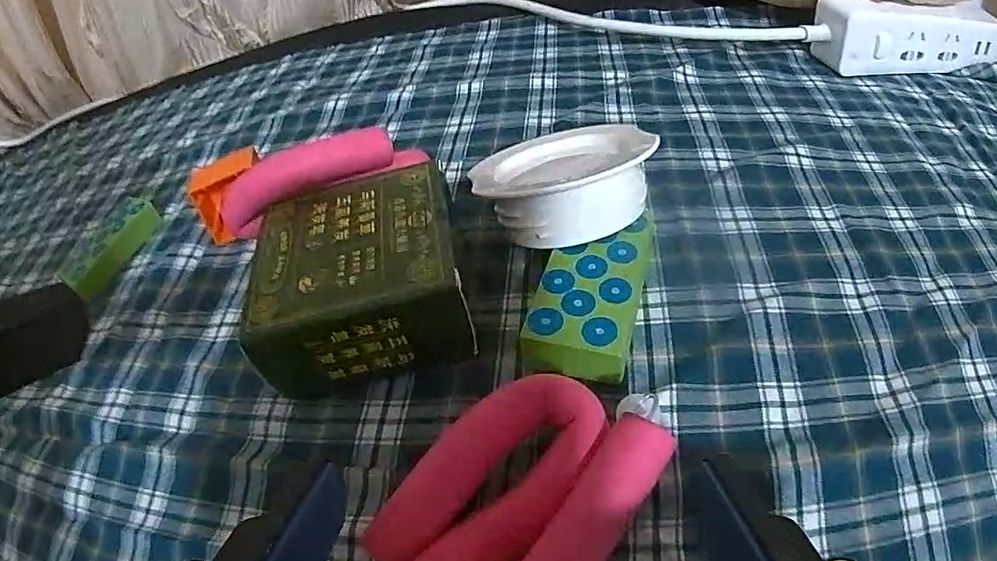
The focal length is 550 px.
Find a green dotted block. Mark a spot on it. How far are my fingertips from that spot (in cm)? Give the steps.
Where the fingertips would meet: pixel (525, 466), depth ≈ 12.9 cm
Green dotted block: pixel (579, 326), depth ≈ 14.8 cm
Ahead = object depth - fingertip depth = 14.8 - 12.9 = 1.9 cm
Right of the fingertips ≈ 1.5 cm
Down from the fingertips ≈ -3.4 cm
Distance = sqrt(ahead^2 + right^2 + down^2) = sqrt(1.9^2 + 1.5^2 + (-3.4)^2) = 4.2 cm
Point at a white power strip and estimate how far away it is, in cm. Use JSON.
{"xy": [880, 37], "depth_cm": 23.6}
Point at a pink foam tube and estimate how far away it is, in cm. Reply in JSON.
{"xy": [554, 530], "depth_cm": 11.1}
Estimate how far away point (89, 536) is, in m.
0.130
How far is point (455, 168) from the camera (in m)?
0.226
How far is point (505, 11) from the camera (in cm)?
33.8
